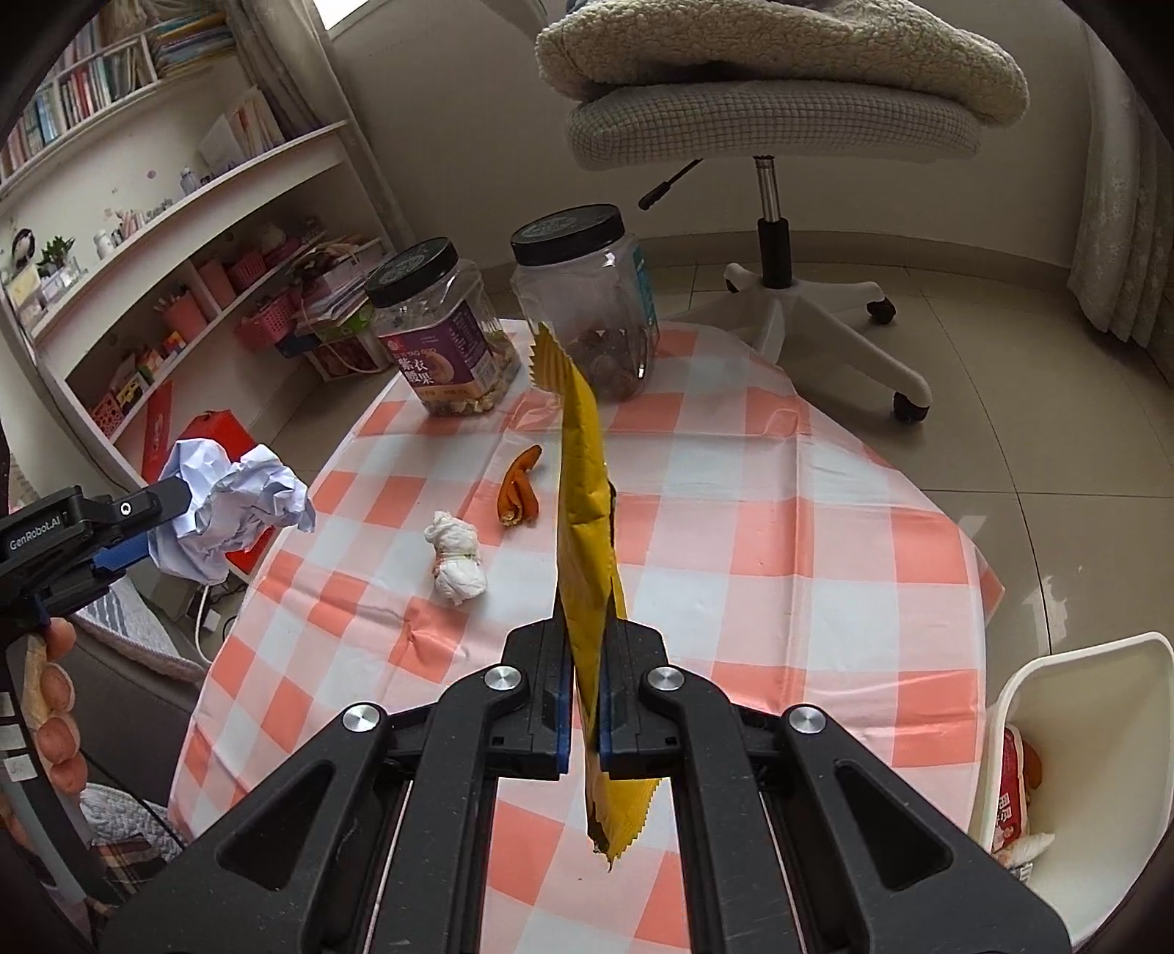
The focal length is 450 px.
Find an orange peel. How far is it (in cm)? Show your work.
Pixel: (519, 487)
Endpoints: (517, 525), (520, 453)
Apparent size = √((520 − 517)² + (525 − 453)²) = 72 px
Actual size ≈ 5.8 cm
Depth = focal length × actual size / apparent size = 450 × 5.8 / 72 = 36.2 cm
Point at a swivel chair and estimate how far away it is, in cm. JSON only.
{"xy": [777, 124], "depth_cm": 26.6}
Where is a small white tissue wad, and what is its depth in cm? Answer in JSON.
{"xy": [456, 557], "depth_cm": 29.9}
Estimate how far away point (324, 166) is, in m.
0.867
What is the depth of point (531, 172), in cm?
100.4
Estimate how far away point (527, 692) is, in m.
0.076
